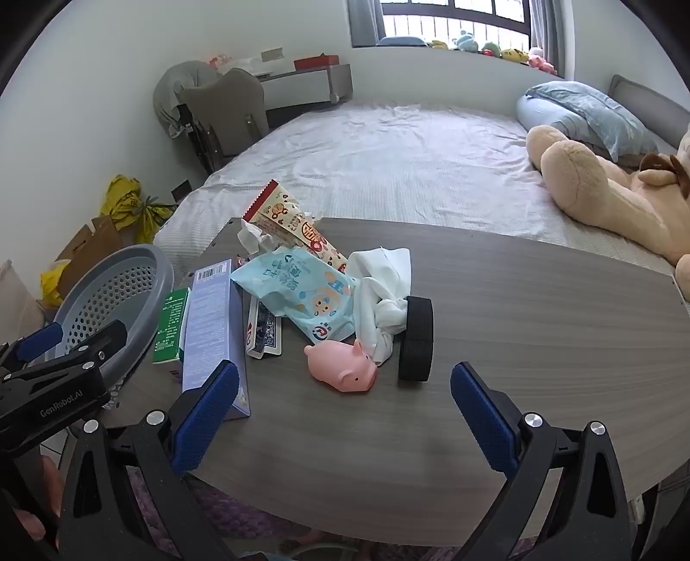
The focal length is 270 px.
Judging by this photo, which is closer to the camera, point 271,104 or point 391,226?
point 391,226

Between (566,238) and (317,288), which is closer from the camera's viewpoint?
(317,288)

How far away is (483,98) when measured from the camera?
3.720 ft

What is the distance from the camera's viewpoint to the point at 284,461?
0.486ft

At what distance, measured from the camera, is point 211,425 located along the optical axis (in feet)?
0.250

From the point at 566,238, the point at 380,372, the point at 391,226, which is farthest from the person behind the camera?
the point at 566,238

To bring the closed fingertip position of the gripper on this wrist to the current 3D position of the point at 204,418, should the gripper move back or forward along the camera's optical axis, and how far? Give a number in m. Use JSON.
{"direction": "back", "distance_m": 0.057}

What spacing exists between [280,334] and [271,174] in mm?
582

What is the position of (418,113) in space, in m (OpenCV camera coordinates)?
(0.354, -0.846, 1.044)

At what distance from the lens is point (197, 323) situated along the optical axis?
0.195 meters

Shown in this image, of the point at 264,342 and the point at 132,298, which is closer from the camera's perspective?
the point at 264,342

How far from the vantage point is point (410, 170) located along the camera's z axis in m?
0.597

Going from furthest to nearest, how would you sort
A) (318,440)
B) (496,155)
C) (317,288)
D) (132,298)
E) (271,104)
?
(271,104) > (496,155) > (132,298) > (317,288) > (318,440)

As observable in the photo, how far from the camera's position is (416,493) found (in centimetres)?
12.5

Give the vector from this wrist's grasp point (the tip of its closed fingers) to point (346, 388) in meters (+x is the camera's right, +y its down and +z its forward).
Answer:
(-0.001, 0.030, 0.038)

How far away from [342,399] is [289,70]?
181.4cm

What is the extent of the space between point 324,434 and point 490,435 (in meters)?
0.121

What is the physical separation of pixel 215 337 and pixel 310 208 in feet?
1.265

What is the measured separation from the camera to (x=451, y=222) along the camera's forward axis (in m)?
0.448

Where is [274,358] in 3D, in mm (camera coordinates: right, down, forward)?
(-57, 56, 204)

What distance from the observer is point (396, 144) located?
2.411 feet

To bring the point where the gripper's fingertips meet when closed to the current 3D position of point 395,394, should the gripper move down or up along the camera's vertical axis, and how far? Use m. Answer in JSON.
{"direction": "down", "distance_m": 0.038}

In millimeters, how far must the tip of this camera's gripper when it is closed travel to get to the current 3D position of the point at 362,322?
65

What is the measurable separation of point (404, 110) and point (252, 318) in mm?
1317

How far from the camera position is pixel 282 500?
12.9 centimetres

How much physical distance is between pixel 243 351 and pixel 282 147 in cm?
83.1

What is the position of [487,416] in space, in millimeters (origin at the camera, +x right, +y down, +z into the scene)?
(49, 44, 74)
